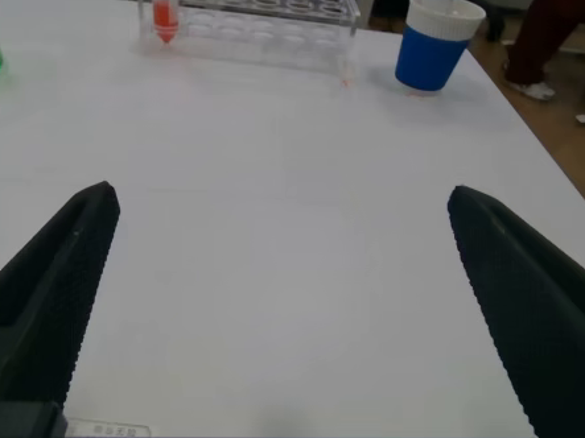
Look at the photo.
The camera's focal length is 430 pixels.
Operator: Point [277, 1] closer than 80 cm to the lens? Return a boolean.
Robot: true
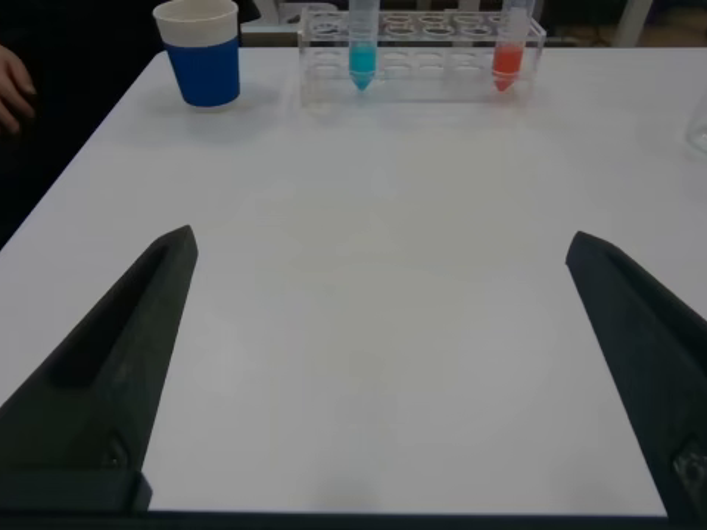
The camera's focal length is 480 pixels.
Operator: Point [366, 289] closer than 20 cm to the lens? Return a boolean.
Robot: false
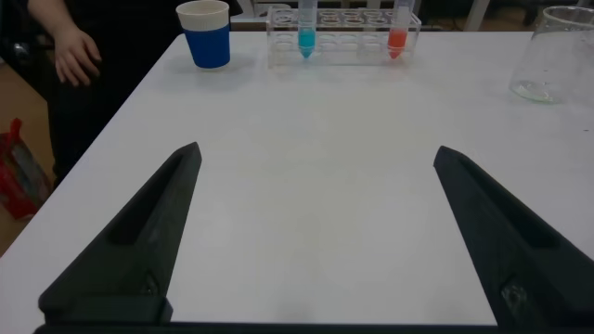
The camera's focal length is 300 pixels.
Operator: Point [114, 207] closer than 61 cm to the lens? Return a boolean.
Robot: true
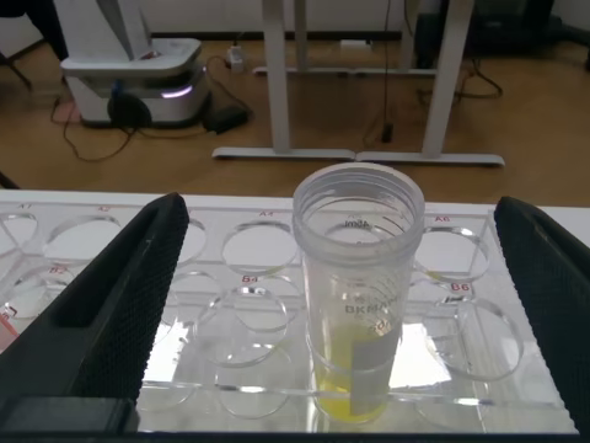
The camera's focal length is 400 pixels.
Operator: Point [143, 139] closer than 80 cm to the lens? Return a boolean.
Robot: false
